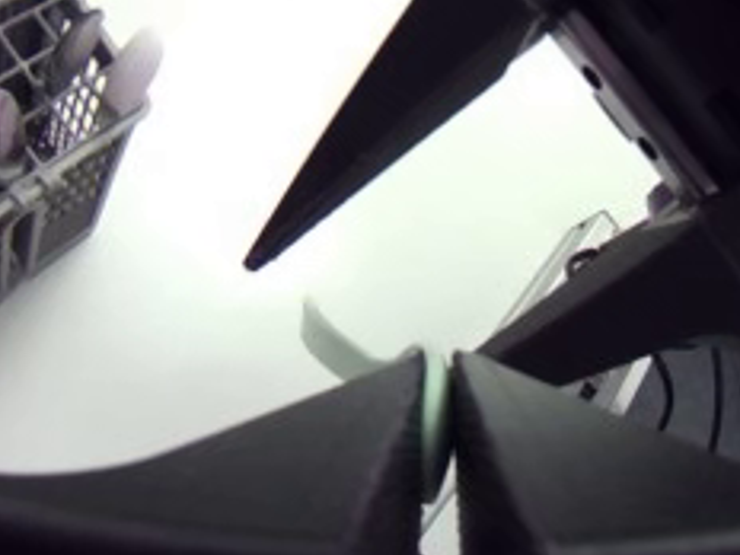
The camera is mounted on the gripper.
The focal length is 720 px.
<question>How far is the point at (x=23, y=317) from me, looking through this camera? In cm, please. Roughly is fine.</question>
<answer>Maybe 32 cm.</answer>
<question>Can you tell how much farther the camera is from the point at (x=301, y=253) than from the point at (x=642, y=320)? In cm, please. Roughly is fine.</question>
<answer>Roughly 28 cm farther from the camera.</answer>
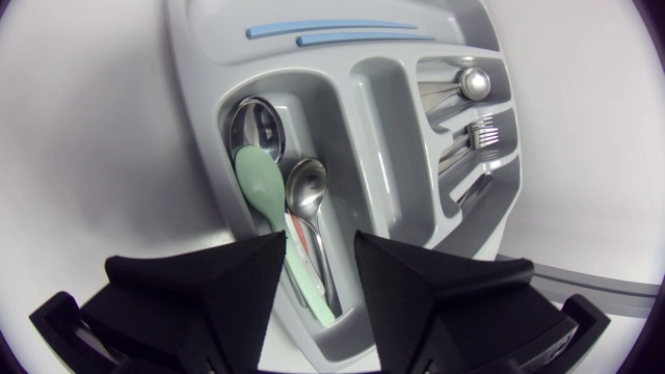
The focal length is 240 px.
<question>How far is the metal spoon seen at (x=308, y=187) from me, looking through this camera? In cm, please. Roughly is fine.</question>
<answer>Maybe 13 cm.</answer>
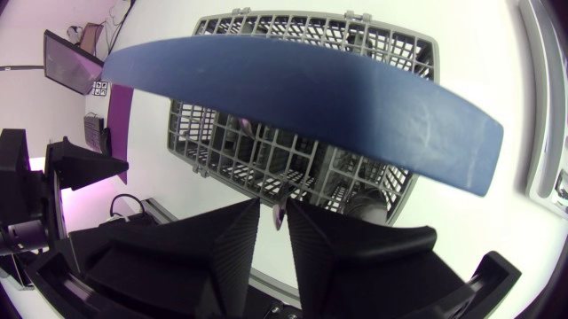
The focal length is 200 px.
<question>How far is the point at (x=374, y=197) from me, looking through this camera? In cm, please. Roughly is fine.</question>
<answer>Maybe 11 cm.</answer>
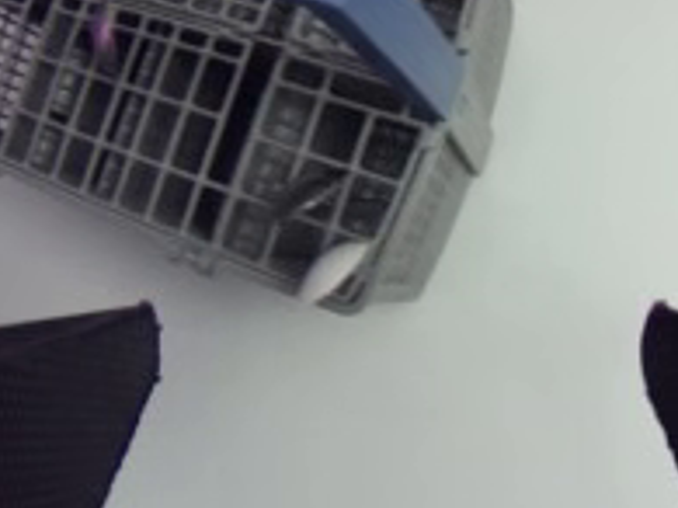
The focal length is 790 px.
<question>How far is the point at (x=300, y=325) from me, looking through this camera? In cm, please. Roughly is fine.</question>
<answer>Maybe 37 cm.</answer>
